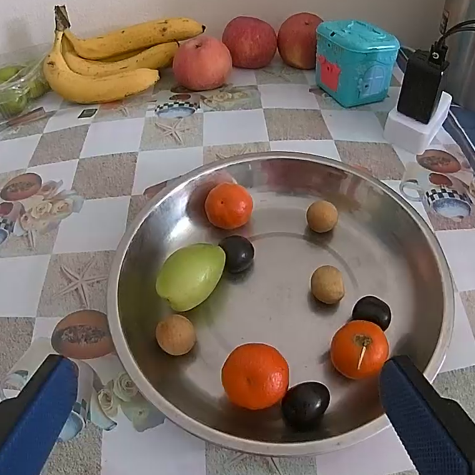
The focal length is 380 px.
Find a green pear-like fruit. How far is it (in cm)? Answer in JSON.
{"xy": [190, 274], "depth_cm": 24.9}
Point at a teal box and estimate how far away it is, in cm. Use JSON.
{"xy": [357, 55], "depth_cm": 35.0}
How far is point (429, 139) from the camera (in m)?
0.348
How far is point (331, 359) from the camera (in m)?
0.230
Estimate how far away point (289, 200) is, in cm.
31.9
